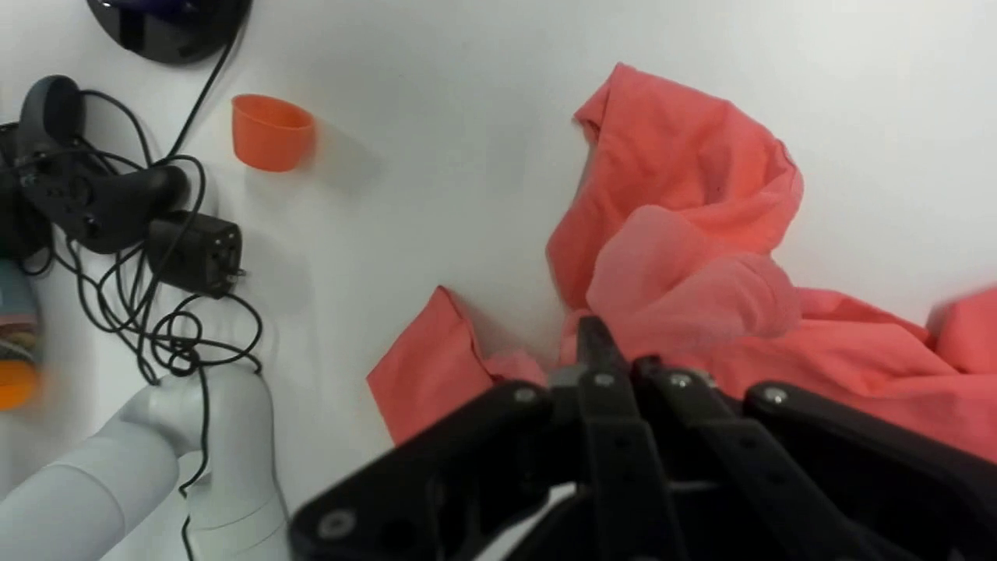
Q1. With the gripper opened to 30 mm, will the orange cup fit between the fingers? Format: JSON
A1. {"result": false}

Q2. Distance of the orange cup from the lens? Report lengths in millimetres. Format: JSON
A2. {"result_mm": 417}

